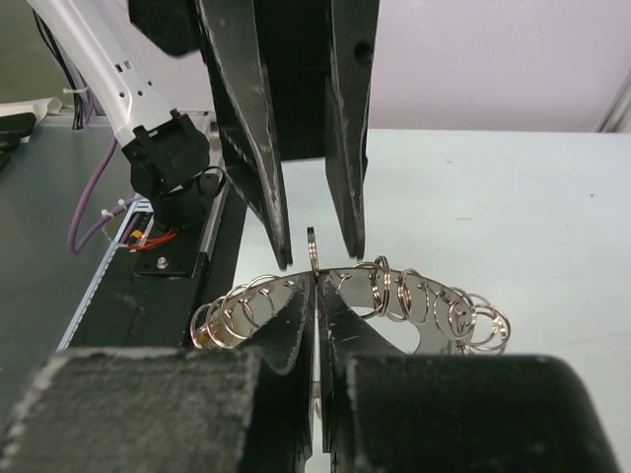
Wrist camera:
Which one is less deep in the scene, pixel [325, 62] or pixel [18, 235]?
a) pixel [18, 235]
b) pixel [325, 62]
b

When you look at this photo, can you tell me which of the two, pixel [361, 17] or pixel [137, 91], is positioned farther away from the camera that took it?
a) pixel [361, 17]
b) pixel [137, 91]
b

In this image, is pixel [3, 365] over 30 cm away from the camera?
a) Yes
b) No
a

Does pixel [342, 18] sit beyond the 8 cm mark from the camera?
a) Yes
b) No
a

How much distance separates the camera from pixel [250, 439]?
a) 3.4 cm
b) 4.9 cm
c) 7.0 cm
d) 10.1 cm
a

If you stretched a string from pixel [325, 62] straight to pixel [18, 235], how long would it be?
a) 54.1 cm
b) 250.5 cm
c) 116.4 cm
a

